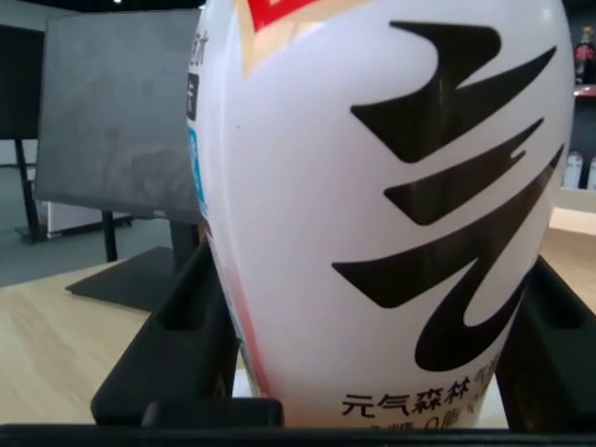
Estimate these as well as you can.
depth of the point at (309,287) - 0.064 m.
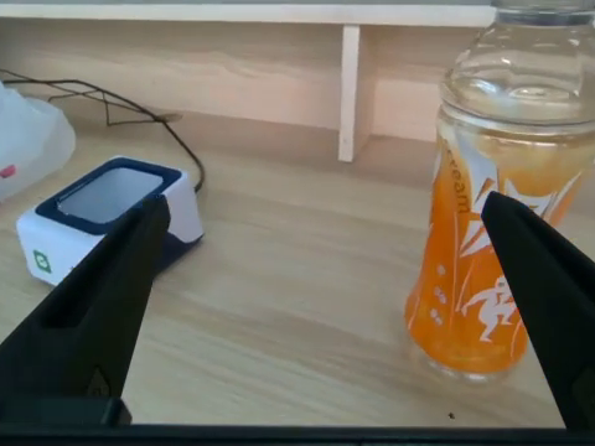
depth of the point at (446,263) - 0.195 m.
